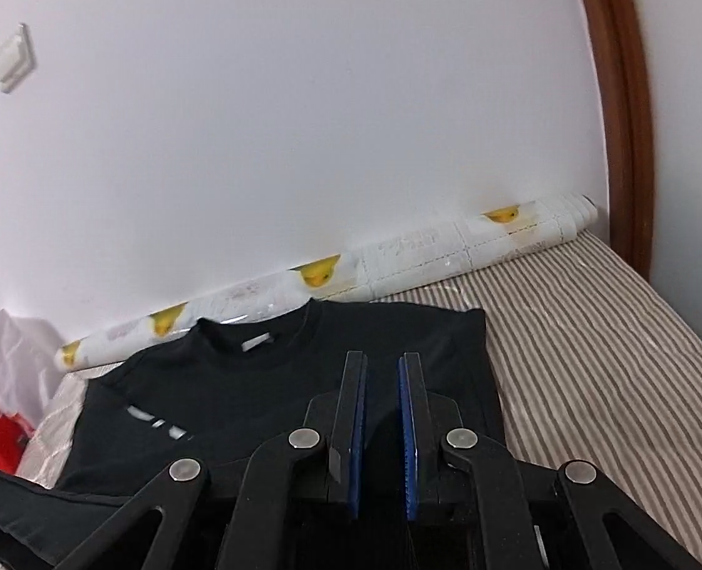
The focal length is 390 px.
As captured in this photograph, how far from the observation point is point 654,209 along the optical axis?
1.362ft

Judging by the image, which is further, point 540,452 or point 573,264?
point 573,264

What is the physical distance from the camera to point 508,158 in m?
0.450

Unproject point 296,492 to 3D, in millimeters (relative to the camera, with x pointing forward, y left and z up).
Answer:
(70, 12, -42)

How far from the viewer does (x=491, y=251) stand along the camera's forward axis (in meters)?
0.443

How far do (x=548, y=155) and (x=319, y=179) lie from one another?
0.307m

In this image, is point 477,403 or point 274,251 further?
point 274,251

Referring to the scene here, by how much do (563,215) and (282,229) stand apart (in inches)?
14.48

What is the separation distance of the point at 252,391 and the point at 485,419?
0.238m

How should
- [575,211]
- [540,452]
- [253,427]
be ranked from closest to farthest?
[540,452] < [253,427] < [575,211]

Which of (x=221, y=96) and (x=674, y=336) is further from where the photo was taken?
(x=221, y=96)

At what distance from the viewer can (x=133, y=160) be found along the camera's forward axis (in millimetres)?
454

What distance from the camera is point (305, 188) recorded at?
47.4 cm

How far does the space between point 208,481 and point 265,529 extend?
0.020 metres

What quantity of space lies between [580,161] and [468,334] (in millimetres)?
314

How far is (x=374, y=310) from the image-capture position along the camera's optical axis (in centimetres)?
42.8

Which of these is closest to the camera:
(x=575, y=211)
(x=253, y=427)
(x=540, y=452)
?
(x=540, y=452)

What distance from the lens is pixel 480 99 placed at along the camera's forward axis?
1.387ft

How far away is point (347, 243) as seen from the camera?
50.8 centimetres

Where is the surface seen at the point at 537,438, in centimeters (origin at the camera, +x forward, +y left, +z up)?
(25.8, -14.3, -12.3)

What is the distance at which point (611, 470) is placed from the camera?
0.208 metres

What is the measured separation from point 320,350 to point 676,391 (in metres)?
0.354

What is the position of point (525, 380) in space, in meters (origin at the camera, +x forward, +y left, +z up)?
(0.306, -0.151, -0.086)
